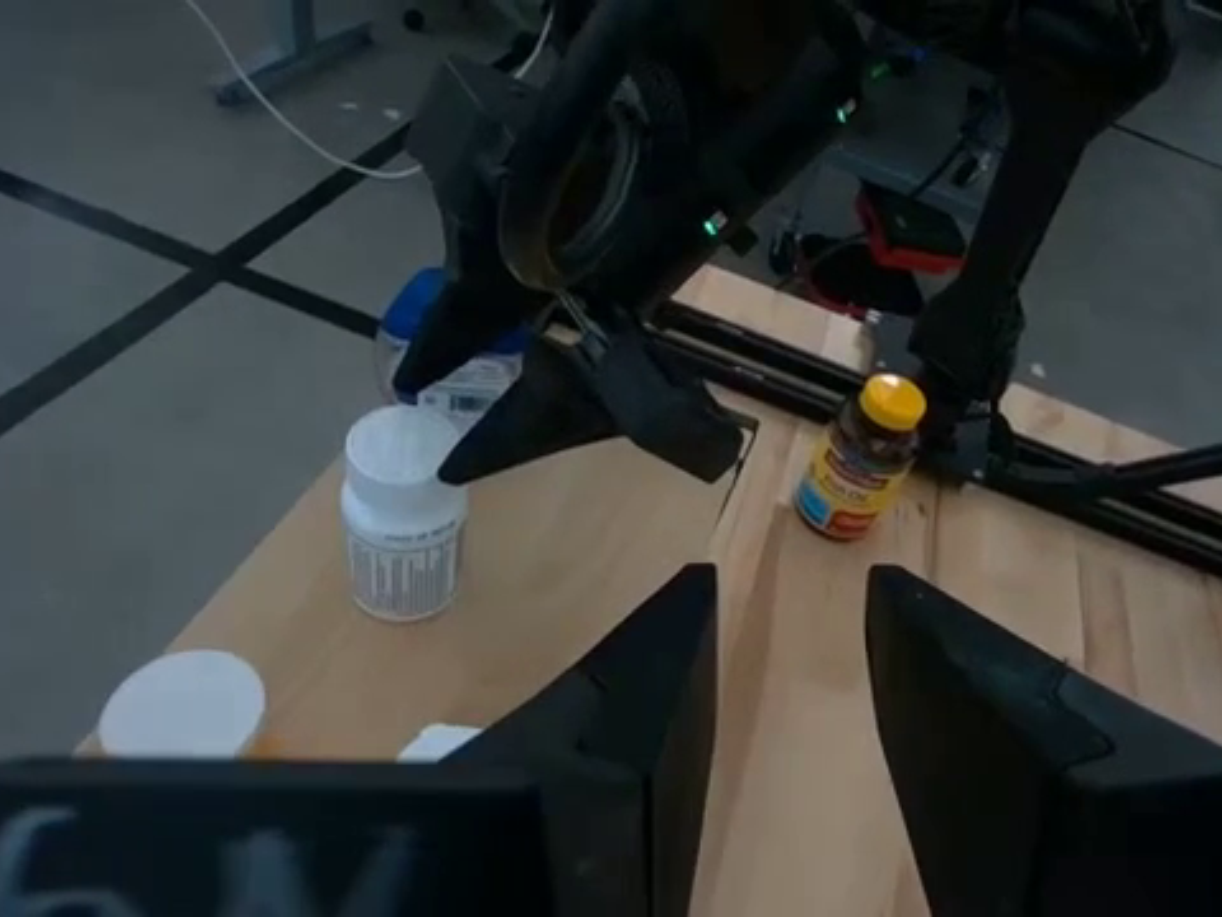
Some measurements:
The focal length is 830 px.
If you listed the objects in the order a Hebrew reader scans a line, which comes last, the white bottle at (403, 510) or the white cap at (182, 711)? The white cap
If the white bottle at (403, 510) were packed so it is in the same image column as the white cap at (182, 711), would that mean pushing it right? No
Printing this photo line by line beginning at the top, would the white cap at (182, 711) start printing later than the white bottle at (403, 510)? Yes
